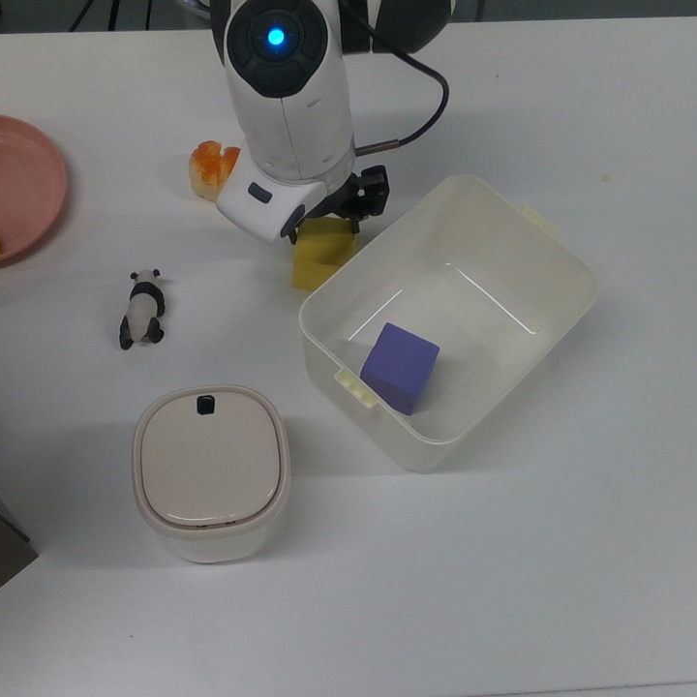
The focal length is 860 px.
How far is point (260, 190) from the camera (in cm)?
71.2
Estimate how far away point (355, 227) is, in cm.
90.2
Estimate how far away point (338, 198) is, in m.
0.778
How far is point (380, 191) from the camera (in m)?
0.818
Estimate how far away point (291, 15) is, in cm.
57.9
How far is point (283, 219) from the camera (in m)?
0.709
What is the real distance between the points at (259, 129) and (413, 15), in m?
0.142
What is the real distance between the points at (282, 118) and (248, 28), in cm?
6.3
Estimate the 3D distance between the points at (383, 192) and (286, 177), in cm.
15.5
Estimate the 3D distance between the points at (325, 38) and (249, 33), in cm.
5.2
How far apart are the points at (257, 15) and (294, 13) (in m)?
0.025
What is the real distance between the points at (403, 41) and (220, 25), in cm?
13.8
